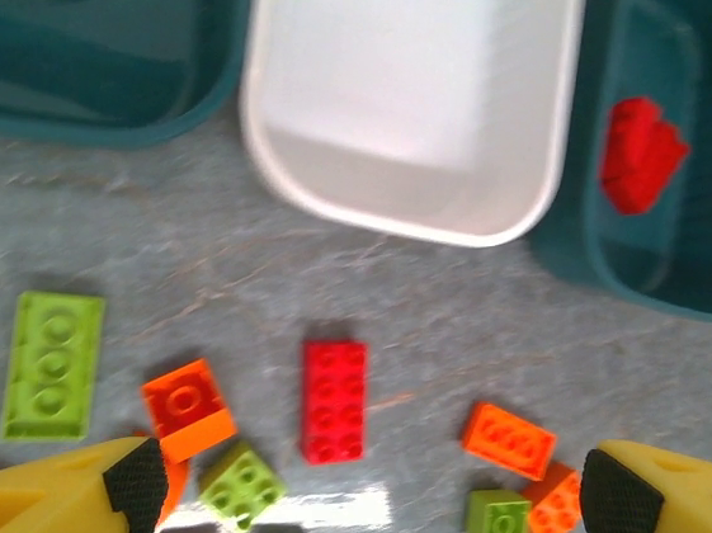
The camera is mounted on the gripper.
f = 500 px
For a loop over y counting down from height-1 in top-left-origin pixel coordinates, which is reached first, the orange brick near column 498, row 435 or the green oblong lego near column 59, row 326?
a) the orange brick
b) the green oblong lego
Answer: a
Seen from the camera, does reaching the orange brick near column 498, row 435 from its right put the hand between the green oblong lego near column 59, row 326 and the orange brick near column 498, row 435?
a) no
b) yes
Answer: a
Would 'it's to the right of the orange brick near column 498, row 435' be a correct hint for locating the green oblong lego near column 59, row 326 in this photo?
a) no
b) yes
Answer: a
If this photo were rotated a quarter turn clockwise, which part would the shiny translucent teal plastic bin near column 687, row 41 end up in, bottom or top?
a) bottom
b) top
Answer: a
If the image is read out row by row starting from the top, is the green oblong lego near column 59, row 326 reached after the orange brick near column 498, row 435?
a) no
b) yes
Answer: a
